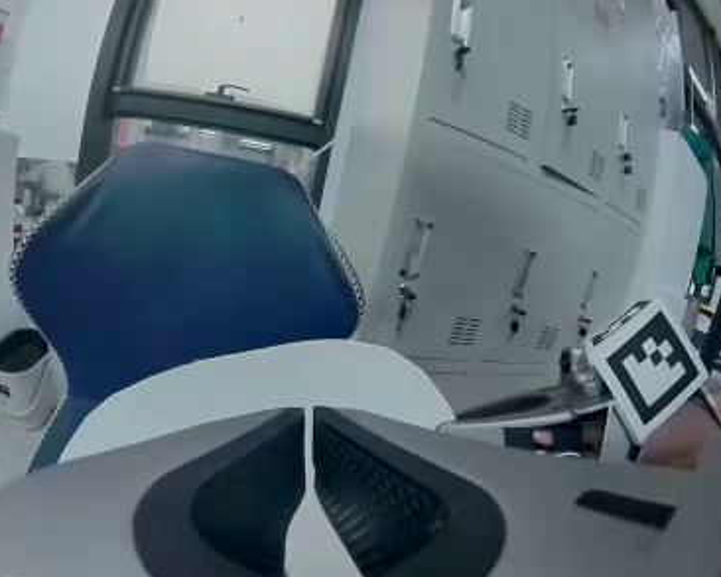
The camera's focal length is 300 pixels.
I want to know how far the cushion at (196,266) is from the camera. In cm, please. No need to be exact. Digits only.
36

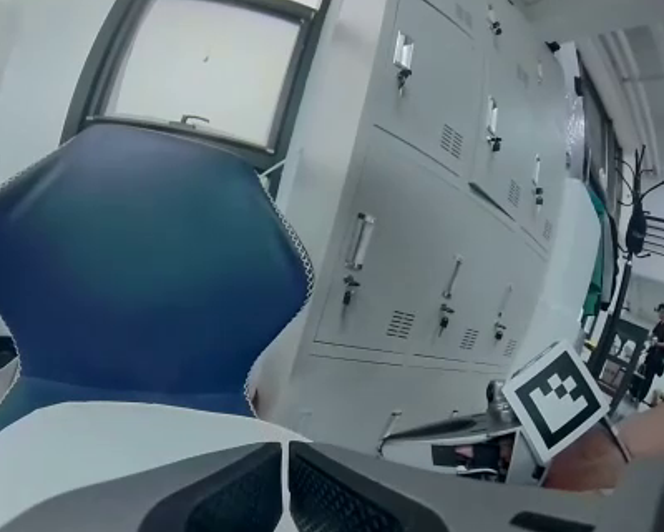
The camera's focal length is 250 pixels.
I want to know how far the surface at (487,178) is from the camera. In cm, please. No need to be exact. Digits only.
66

